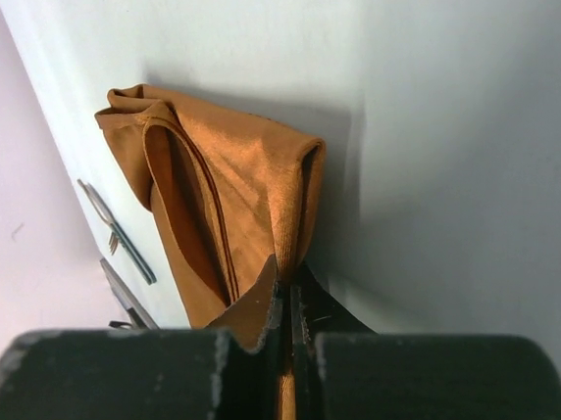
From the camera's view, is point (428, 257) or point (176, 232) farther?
point (176, 232)

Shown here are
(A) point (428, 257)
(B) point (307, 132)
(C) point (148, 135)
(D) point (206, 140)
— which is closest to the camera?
(A) point (428, 257)

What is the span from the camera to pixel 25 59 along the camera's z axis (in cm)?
60.6

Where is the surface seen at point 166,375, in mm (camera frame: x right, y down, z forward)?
(-10, 14, 32)

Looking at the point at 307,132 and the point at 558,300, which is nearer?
the point at 558,300

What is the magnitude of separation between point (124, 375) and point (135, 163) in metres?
0.204

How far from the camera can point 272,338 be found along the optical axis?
7.1cm

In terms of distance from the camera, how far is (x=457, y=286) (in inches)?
3.60

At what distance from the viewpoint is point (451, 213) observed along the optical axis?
0.085 metres

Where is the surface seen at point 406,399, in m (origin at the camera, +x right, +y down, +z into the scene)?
(0.010, 0.015, 0.030)

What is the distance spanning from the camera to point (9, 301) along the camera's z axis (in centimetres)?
74.6

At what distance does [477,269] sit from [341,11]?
0.068 metres

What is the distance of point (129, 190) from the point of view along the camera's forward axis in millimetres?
354

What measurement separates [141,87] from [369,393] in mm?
204

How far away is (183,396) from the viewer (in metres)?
0.031

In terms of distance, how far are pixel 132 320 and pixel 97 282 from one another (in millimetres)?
225

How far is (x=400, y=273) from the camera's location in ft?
0.348

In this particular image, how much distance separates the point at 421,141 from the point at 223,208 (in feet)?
0.349

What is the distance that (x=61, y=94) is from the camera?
460mm

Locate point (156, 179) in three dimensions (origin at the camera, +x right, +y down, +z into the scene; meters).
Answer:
(-0.064, -0.016, 0.199)

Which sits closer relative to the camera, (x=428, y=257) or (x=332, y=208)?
(x=428, y=257)

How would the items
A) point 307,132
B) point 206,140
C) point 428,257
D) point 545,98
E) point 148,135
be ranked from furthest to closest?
point 148,135
point 206,140
point 307,132
point 428,257
point 545,98

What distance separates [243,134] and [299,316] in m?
0.070
